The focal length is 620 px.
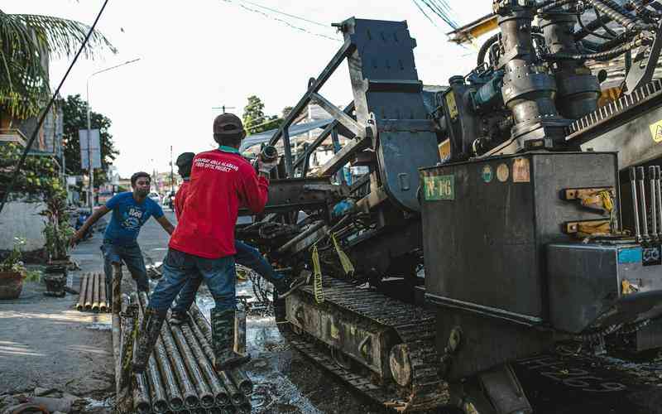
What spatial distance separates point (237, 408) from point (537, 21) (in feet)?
11.7

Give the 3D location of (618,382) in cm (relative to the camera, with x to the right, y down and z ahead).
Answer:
(227, 138, 492)

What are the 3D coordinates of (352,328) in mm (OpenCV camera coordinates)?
(169, 974, 5008)

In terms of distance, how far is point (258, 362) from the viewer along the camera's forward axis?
597 cm

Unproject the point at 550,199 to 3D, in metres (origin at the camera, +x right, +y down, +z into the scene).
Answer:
(1.04, -0.04, 2.95)

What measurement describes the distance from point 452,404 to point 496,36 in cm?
278

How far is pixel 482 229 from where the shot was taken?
129 inches

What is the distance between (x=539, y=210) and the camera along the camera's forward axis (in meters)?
2.92

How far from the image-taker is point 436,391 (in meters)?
3.99

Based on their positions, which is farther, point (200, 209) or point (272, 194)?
point (272, 194)

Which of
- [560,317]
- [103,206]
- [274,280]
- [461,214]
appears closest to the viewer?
[560,317]

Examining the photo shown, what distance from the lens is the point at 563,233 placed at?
296cm

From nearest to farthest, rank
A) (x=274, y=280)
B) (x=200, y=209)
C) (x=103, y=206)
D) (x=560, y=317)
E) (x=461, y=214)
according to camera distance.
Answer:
(x=560, y=317) → (x=461, y=214) → (x=200, y=209) → (x=274, y=280) → (x=103, y=206)

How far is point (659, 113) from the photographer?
323cm

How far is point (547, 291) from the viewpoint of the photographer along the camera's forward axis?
294 cm

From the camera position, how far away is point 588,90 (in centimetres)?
425

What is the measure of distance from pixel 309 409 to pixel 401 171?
1937mm

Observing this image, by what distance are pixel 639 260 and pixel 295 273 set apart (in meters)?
4.20

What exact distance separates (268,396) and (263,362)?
1.05 m

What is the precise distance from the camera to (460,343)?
361 cm

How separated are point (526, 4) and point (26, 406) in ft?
13.7

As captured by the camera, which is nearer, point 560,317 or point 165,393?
point 560,317

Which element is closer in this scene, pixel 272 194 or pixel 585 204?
pixel 585 204
